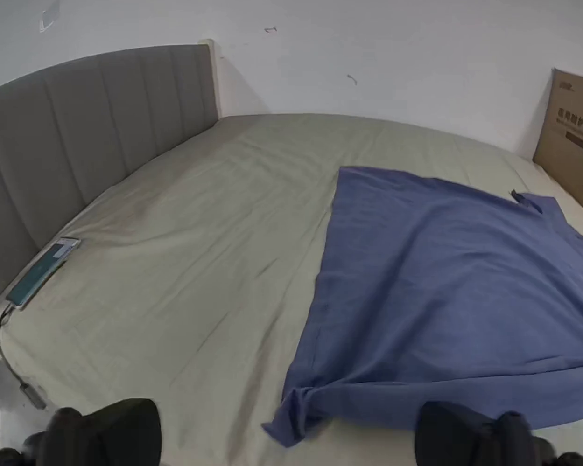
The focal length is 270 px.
Looking at this photo, what's the depth of the surface at (130, 253)? ~33.7cm
Which has the larger depth value, the surface at (228, 269) or the surface at (165, 378)? the surface at (228, 269)
Taking depth into account, what's the distance between the surface at (389, 237) and the surface at (432, 135)? ~78.0cm
How far is it from the surface at (244, 402) over to the surface at (165, 378)? ~7.6cm
From where this photo was taken, how far away is the surface at (244, 402)? ~17.6cm
Is it the surface at (237, 338) or the surface at (389, 237) that's farther from the camera? the surface at (389, 237)
Guess how far the surface at (432, 135) is from the lens. ~88.7cm
